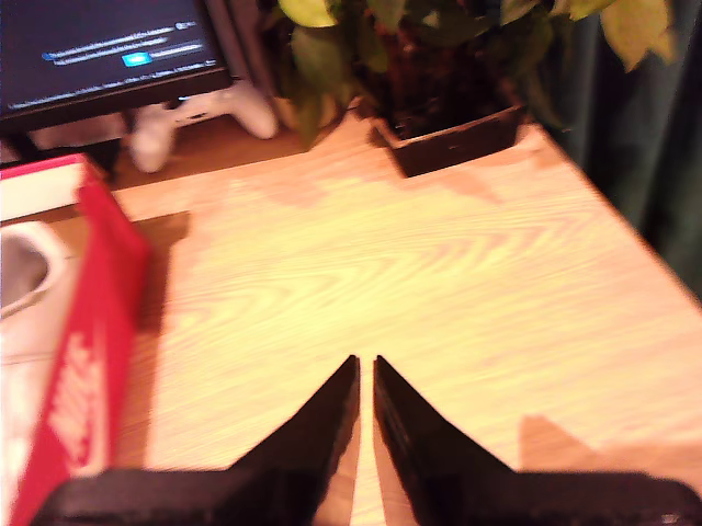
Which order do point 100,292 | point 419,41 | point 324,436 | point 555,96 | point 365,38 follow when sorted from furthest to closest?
point 555,96
point 419,41
point 365,38
point 100,292
point 324,436

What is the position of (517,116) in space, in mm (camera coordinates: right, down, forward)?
(141, -130, 443)

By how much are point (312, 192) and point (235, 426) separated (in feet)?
0.768

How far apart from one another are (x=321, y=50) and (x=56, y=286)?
257 millimetres

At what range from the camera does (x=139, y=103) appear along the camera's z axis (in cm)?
41.6

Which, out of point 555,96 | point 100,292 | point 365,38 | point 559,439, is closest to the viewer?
point 559,439

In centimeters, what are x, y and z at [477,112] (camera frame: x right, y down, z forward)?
(11.8, -14.8, 49.2)

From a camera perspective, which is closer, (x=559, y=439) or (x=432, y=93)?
(x=559, y=439)

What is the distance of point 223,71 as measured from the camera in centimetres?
40.4

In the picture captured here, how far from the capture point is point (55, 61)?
0.387 m

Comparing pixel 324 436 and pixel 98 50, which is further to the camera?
pixel 98 50

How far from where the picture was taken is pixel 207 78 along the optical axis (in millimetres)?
406

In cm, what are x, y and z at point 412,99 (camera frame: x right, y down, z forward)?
(5.5, -16.2, 49.5)

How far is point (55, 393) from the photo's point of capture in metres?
0.283

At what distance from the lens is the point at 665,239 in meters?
0.779

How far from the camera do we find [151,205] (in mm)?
511

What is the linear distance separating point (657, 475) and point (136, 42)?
0.448 m

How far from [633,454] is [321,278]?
239 mm

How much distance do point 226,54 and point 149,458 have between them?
0.309m

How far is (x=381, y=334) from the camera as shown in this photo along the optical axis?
14.02 inches

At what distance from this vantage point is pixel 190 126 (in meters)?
0.601

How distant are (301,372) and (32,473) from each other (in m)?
0.160

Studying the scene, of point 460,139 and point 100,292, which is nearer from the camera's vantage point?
point 100,292
